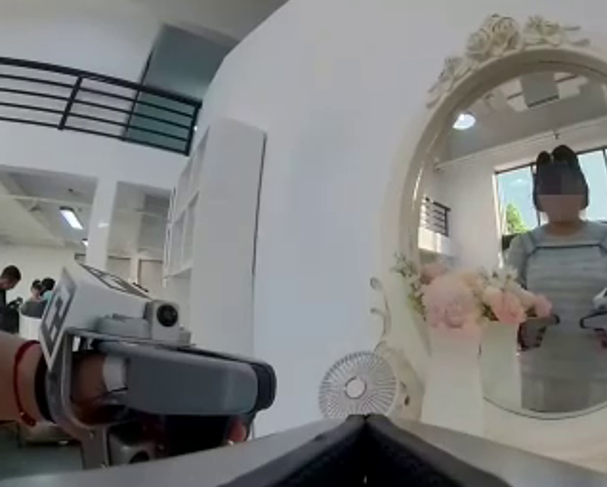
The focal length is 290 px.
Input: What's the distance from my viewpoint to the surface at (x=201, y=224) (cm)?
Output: Approximately 114.9 cm.
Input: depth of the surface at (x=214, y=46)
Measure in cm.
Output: Approximately 415.1 cm.
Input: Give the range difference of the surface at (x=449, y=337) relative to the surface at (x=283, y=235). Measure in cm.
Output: Approximately -74.2 cm.
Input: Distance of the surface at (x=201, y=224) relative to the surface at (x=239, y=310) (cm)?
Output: Approximately 37.3 cm.
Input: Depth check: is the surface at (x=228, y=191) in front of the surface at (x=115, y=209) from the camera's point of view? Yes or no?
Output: Yes.
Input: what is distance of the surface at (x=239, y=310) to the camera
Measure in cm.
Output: Approximately 117.1 cm.
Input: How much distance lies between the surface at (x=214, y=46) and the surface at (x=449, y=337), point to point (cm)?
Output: Approximately 523.6 cm.
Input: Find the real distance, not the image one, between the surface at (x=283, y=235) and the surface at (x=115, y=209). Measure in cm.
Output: Approximately 287.9 cm.
